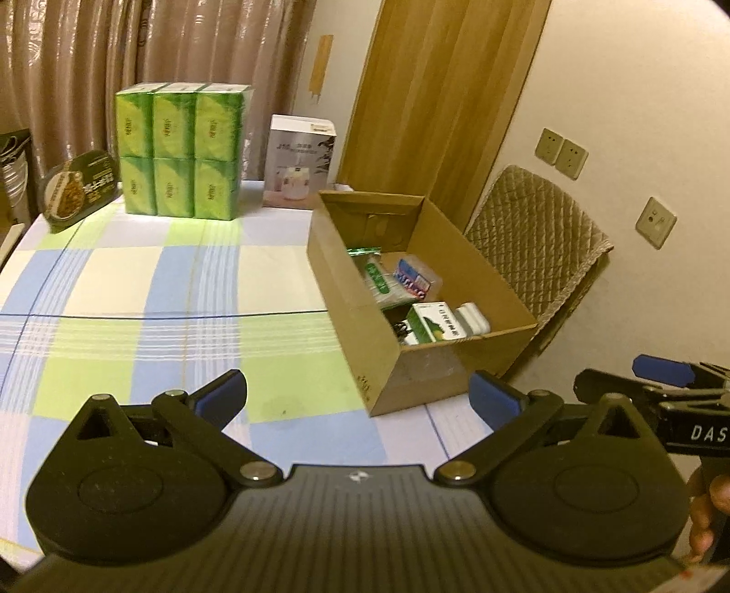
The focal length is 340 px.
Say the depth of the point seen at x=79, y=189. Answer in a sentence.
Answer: It's 47.9 cm away.
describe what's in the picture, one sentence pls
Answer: A gripper with blue-padded fingers faces a table with a checked cloth, an open carton of small goods, a stack of green packs and a few other packages, with part of another gripper held by a hand at the right.
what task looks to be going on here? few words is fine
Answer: packing or unpacking a box
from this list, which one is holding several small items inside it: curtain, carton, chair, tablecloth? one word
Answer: carton
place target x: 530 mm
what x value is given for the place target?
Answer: The place target x is 530 mm.
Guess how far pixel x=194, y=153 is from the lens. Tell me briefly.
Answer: About 51.2 cm.
